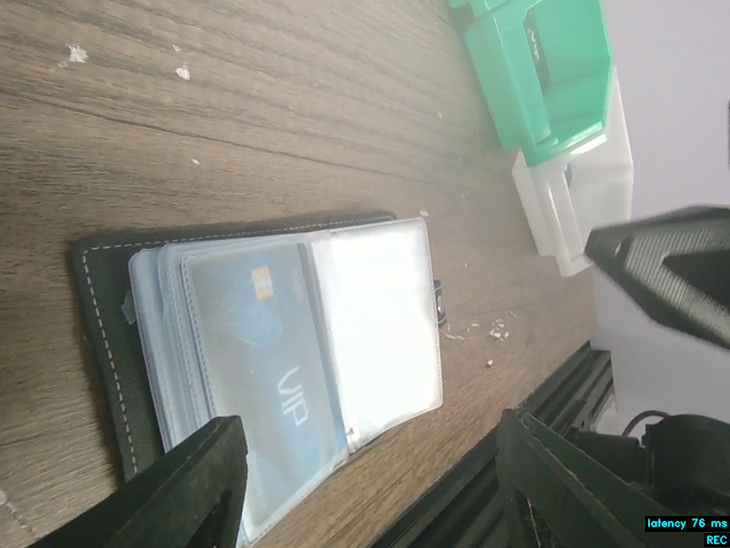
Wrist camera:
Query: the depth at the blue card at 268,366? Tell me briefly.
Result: It's 0.152 m away.
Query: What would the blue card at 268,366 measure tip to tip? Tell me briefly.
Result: About 0.091 m.
